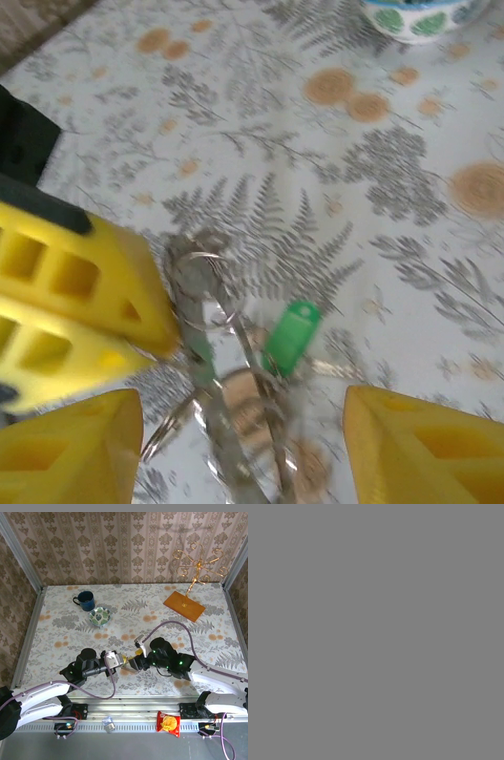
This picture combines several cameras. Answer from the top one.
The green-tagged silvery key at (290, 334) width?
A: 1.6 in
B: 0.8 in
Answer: B
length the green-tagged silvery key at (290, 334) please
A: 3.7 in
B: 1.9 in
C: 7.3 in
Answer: B
